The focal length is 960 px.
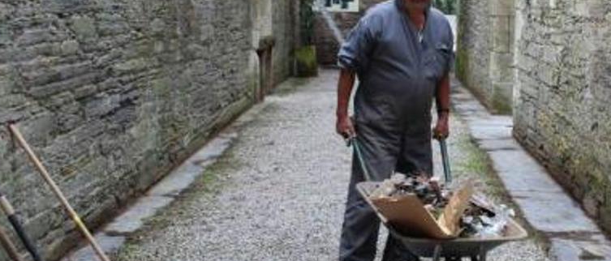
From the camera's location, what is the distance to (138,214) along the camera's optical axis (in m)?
6.39

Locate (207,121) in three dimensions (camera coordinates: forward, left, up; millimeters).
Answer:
(9385, 940, 84)

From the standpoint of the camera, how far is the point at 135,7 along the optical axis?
6.68 meters

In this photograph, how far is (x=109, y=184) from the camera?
6202mm

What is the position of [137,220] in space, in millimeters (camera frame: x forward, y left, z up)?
(6228, 1058, -566)

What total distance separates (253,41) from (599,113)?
6680mm

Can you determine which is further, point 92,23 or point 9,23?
point 92,23

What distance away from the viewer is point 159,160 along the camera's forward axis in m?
7.52

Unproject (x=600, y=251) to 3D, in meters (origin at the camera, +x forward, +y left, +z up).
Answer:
(5.32, -1.66, -0.69)

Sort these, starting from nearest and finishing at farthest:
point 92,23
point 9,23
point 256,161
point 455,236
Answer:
point 455,236 < point 9,23 < point 92,23 < point 256,161

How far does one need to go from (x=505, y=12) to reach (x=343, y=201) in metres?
5.62

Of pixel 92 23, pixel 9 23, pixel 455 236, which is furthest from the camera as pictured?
pixel 92 23

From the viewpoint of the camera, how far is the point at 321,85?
1570 cm

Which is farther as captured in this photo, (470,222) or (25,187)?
(25,187)

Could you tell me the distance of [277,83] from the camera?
15403 mm

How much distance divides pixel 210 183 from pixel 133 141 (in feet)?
3.04

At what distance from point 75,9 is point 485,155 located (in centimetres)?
446

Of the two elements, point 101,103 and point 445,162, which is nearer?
point 445,162

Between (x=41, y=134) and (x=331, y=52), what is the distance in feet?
48.8

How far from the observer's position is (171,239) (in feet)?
18.9

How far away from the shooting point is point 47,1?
5.02m

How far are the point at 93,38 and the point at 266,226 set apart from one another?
156 centimetres

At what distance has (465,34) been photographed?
595 inches
